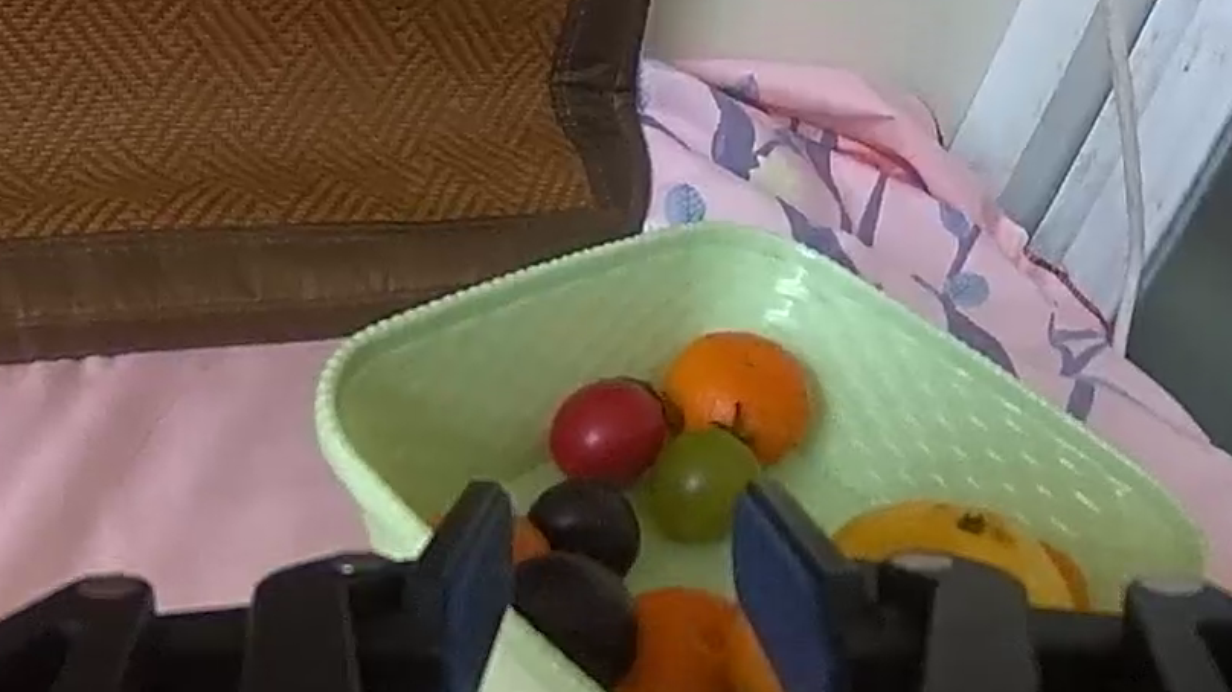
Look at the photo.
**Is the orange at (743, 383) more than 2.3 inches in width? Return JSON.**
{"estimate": false}

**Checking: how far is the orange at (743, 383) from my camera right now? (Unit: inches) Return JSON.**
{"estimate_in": 11.8}

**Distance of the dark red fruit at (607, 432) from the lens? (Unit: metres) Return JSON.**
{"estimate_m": 0.278}

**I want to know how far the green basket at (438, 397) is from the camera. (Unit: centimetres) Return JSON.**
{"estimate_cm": 25.4}

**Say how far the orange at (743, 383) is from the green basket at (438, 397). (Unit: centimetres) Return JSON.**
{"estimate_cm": 8.5}

